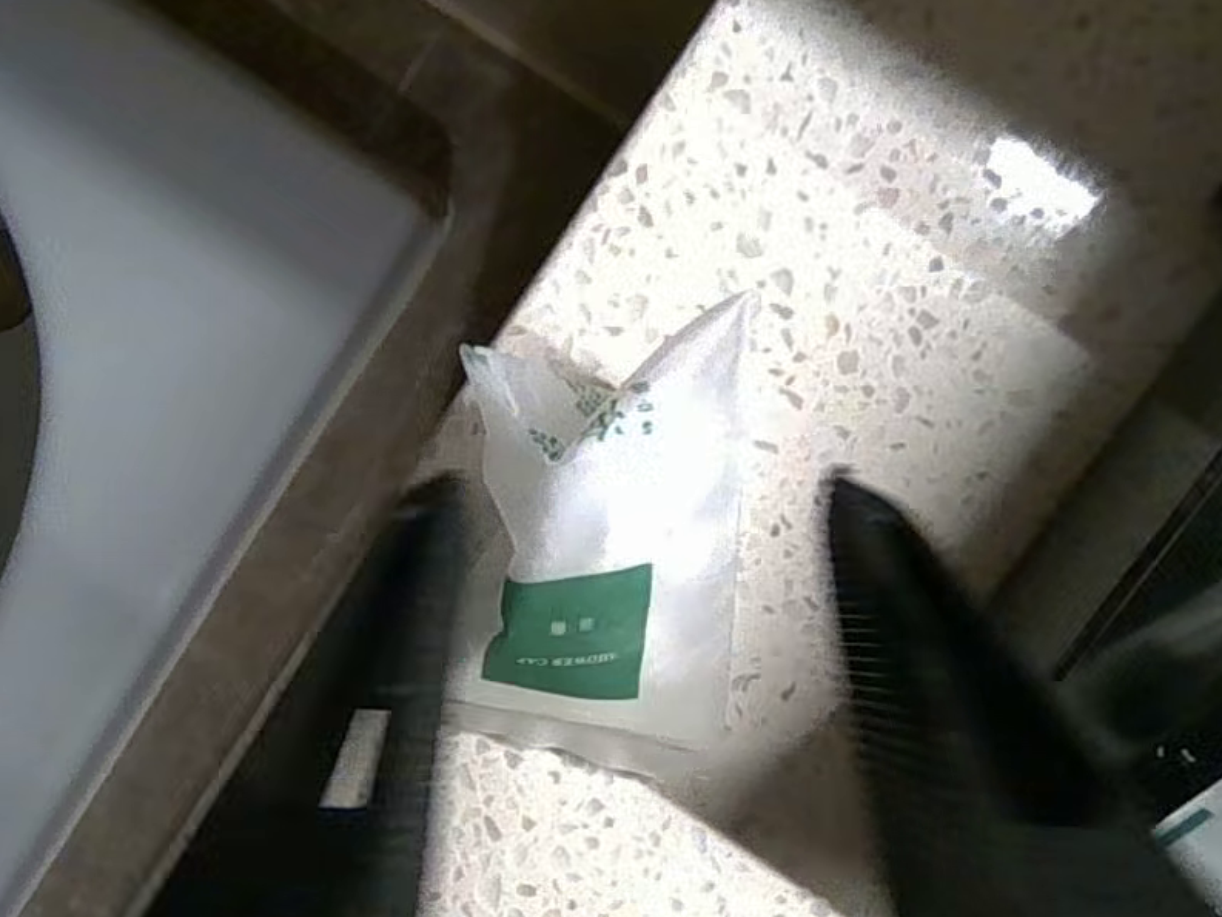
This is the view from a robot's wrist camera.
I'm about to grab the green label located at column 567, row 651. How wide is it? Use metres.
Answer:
0.026 meters
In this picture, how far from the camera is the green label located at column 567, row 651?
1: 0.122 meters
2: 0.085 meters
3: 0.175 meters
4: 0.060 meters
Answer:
3
